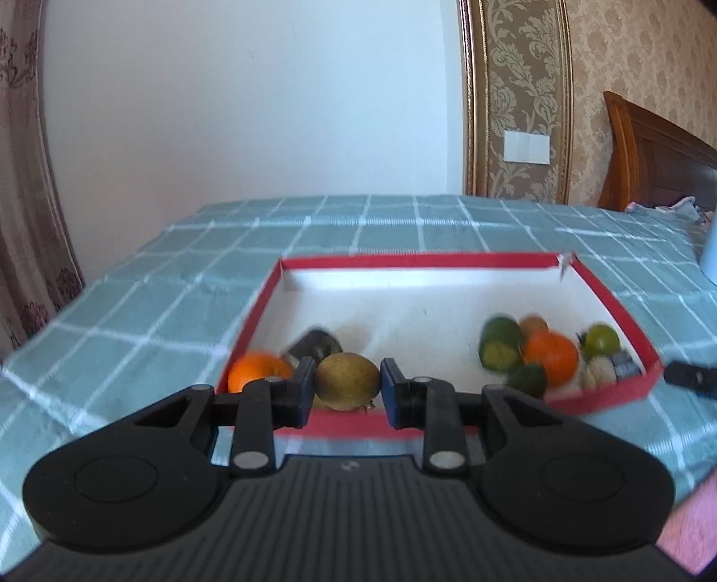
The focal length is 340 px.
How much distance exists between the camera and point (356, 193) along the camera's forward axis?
88.7cm

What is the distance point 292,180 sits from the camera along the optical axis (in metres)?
0.85

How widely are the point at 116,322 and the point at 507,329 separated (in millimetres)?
378

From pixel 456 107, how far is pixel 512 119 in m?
0.17

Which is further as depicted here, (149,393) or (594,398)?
(149,393)

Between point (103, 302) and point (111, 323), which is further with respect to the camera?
point (103, 302)

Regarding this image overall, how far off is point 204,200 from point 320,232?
1.679 ft

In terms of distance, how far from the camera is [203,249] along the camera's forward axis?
1.525 feet

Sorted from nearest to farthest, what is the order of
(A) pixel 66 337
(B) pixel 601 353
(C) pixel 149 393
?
(B) pixel 601 353, (C) pixel 149 393, (A) pixel 66 337

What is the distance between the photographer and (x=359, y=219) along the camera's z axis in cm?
52.7

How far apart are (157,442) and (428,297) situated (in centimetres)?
27.9

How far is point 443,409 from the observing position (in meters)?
0.08

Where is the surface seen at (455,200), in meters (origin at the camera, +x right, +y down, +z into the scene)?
(0.205, -0.162, 0.612)

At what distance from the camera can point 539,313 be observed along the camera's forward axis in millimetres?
279

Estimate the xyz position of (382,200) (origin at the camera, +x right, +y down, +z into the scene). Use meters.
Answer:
(0.062, -0.162, 0.631)

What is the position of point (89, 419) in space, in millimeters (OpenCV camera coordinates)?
(-200, 104, 183)

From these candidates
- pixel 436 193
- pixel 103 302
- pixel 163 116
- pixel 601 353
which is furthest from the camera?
pixel 436 193

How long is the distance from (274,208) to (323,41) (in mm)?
484

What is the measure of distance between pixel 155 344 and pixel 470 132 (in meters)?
0.82

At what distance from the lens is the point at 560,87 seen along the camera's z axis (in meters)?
0.72

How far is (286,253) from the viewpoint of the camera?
42.8cm

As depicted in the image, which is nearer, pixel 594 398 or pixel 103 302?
pixel 594 398

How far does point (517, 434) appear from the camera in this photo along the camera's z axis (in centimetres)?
6.5
